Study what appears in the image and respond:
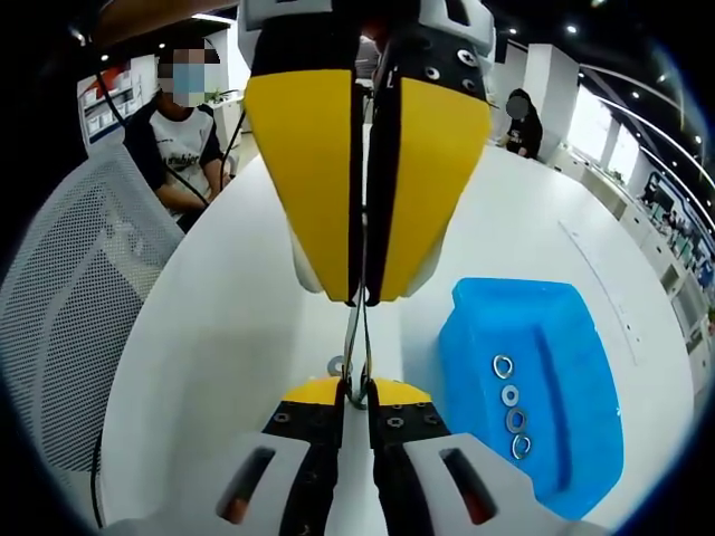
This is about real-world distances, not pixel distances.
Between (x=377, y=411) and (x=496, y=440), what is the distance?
0.326 ft

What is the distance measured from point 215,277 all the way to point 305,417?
165 mm

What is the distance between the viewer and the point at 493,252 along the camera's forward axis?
0.230 meters

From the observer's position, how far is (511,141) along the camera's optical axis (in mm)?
1556

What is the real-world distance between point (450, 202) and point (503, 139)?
7.869 feet

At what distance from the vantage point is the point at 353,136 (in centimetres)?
3.6

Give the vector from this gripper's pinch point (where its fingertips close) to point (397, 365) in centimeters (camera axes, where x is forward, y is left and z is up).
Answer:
(1.8, -2.0, 0.2)

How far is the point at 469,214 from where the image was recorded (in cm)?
27.9

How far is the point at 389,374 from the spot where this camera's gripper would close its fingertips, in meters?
0.020

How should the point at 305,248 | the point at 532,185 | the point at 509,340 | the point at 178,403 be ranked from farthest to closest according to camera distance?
the point at 532,185 > the point at 509,340 > the point at 178,403 > the point at 305,248

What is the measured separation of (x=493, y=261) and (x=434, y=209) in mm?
217

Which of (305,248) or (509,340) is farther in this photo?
(509,340)

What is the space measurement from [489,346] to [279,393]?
0.487ft

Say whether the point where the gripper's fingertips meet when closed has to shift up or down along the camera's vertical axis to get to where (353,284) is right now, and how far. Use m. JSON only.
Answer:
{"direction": "up", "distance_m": 0.059}

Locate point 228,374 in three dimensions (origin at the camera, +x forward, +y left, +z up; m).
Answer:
(0.128, 0.087, -0.067)

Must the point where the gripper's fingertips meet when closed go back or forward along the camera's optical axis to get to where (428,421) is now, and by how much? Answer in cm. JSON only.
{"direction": "back", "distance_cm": 6.0}

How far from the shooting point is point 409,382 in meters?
0.136

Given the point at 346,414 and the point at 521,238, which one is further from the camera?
the point at 521,238

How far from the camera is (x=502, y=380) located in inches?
5.19

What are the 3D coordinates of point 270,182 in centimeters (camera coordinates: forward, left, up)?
(30.7, 12.9, 13.0)

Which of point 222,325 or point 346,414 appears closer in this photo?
point 346,414

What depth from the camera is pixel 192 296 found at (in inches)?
6.56

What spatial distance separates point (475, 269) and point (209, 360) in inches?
9.37

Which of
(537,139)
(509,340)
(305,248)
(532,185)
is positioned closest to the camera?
(305,248)

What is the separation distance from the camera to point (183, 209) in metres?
0.547

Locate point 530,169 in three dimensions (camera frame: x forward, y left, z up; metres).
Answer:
(0.526, -0.510, 0.312)

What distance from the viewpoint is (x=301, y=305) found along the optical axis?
171 millimetres
